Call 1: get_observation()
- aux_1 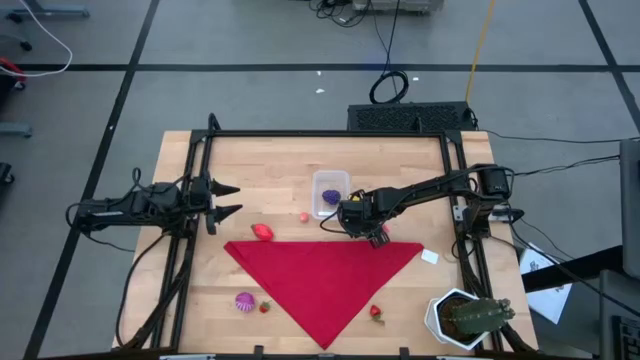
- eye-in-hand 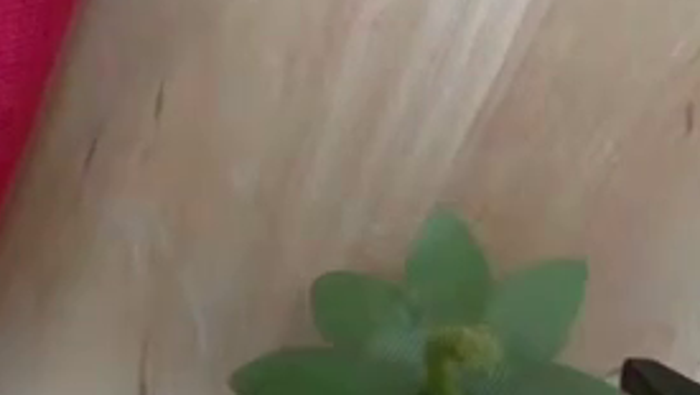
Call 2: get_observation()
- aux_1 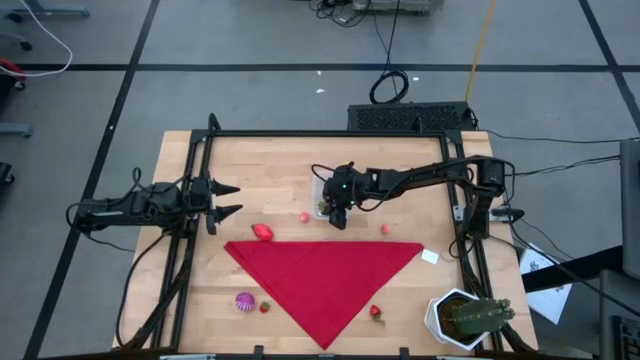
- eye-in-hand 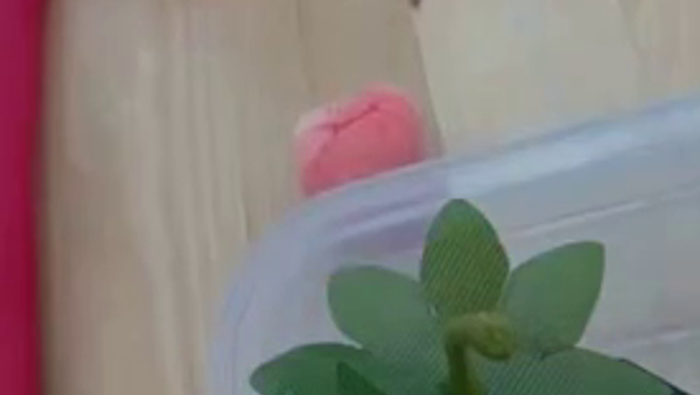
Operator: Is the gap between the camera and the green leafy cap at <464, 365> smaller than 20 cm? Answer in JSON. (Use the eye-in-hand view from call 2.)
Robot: {"estimate": true}
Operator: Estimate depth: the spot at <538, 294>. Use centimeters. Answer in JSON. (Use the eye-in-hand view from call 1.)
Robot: {"estimate_cm": 10.5}
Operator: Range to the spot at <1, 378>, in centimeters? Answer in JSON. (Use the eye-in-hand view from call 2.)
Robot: {"estimate_cm": 18.4}
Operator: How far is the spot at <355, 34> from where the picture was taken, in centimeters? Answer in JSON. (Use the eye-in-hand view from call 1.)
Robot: {"estimate_cm": 10.1}
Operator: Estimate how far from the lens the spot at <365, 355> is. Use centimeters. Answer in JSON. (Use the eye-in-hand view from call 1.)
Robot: {"estimate_cm": 9.5}
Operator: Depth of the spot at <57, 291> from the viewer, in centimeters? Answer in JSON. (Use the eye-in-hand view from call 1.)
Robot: {"estimate_cm": 10.4}
